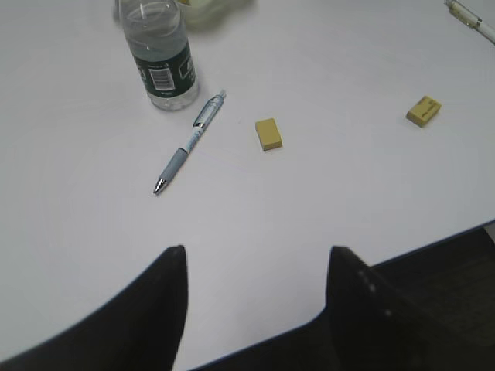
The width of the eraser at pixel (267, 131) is 2.1 centimetres.
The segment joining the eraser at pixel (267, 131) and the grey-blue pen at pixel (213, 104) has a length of 7.5 centimetres.
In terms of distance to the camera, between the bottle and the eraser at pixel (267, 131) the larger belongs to the eraser.
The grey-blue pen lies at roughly 43.6 centimetres from the camera.
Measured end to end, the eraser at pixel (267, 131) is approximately 3.4 centimetres.
